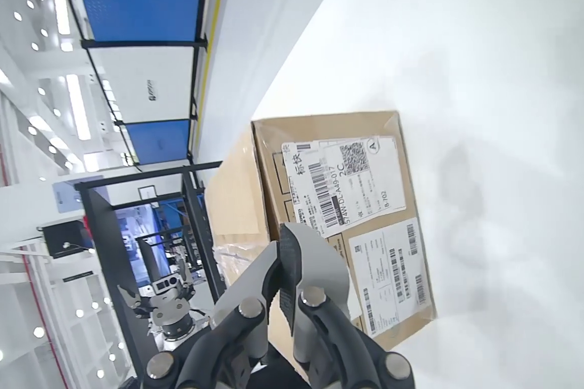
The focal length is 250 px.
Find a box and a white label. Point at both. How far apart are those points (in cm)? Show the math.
Box: pixel (335, 174), depth ≈ 21.5 cm
White label: pixel (387, 256), depth ≈ 23.9 cm
Gap across the image ≈ 9.3 cm
Depth gap = 23.9 − 21.5 = 2.4 cm
Total distance = √(gap across the image² + depth gap²) = √(9.3² + 2.4²) = 9.6 cm
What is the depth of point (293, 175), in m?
0.198
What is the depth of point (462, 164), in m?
0.210
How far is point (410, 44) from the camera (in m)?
0.218
